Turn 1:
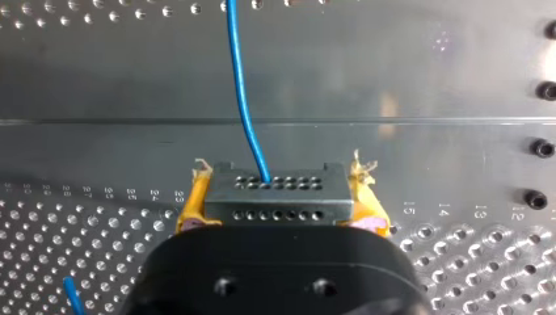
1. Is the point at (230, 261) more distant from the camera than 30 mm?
Yes
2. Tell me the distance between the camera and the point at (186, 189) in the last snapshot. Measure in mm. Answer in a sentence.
The camera is 290 mm from the point at (186, 189) in the last snapshot.
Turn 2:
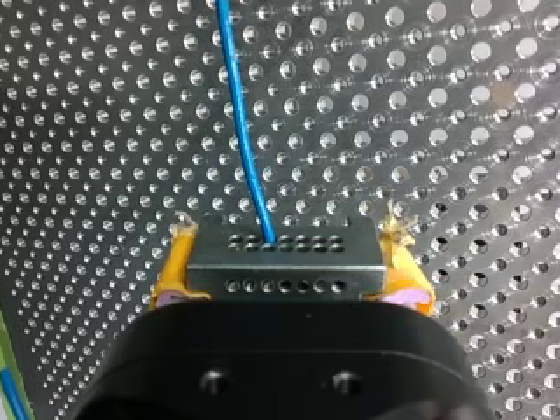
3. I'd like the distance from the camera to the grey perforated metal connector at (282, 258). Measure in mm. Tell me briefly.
Depth: 113 mm.
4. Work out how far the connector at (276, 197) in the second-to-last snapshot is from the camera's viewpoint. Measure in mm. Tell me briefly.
Around 112 mm.
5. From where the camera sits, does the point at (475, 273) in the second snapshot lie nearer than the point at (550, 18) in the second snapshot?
No
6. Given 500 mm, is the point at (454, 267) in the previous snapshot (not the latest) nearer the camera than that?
Yes
